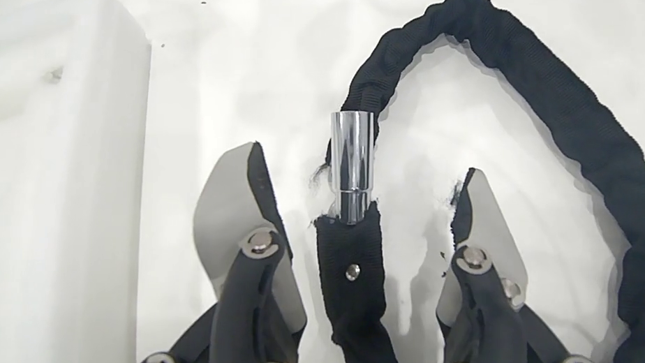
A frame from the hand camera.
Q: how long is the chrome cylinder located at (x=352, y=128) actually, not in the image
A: About 4.9 cm
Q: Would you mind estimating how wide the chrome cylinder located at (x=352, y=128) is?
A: About 1.9 cm
